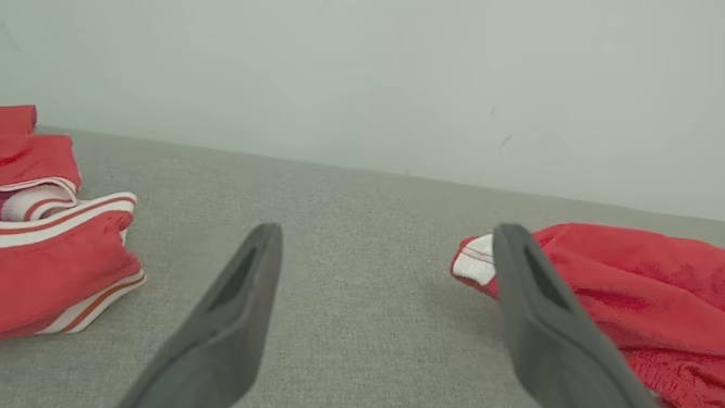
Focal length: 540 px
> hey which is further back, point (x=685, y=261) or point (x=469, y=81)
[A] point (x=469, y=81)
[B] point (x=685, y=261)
[A] point (x=469, y=81)
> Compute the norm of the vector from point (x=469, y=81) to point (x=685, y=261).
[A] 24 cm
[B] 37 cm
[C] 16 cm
[B] 37 cm
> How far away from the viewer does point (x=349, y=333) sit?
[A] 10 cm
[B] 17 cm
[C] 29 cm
[C] 29 cm
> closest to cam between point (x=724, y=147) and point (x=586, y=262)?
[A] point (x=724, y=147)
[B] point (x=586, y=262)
[B] point (x=586, y=262)
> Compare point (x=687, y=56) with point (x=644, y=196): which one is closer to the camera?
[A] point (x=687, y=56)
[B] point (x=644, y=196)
[A] point (x=687, y=56)
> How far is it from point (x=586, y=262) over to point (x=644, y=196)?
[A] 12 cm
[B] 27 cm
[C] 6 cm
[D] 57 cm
[D] 57 cm
